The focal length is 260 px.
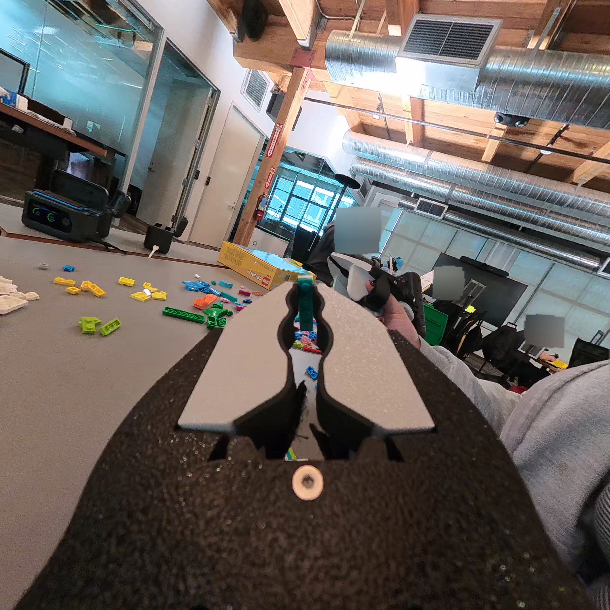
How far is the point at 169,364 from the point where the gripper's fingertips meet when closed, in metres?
0.158

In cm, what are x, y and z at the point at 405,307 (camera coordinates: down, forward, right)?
(0.4, 34.5, 13.6)

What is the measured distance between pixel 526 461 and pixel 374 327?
0.311m

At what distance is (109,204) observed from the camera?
1.538ft

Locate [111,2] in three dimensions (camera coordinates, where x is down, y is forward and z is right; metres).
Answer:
(-3.141, 2.659, -2.005)

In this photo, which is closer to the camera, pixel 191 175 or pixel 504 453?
pixel 504 453

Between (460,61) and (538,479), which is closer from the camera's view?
(538,479)

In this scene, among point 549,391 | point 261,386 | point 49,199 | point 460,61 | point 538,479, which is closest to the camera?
point 261,386

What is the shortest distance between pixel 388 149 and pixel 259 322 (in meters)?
5.402

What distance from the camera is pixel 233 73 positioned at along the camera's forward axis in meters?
3.918

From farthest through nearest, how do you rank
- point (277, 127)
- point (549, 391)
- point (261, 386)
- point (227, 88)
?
point (227, 88)
point (277, 127)
point (549, 391)
point (261, 386)

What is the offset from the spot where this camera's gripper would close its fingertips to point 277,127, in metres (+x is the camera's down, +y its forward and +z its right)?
(-2.449, 3.409, -0.382)

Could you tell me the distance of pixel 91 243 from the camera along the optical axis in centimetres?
42.3

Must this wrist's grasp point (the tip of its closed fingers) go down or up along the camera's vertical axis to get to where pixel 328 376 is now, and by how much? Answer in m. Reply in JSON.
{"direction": "down", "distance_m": 0.031}

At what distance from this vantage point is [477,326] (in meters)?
3.328

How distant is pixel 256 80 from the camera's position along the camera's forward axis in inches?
168.11

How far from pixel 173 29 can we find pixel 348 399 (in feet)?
15.690

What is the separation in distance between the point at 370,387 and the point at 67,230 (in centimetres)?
50.4

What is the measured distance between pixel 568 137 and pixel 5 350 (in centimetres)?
514.8

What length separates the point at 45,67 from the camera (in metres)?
2.479

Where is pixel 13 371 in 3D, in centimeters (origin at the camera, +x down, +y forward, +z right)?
(4.1, 15.8, -17.9)

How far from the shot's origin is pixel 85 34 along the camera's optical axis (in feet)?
8.523

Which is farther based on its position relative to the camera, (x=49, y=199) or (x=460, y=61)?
(x=460, y=61)

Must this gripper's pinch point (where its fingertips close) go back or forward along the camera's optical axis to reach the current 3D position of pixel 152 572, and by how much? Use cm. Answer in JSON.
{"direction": "back", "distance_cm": 10.5}

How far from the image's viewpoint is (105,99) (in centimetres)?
293.3

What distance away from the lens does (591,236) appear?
3.891m

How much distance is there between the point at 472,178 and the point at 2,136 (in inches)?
201.53
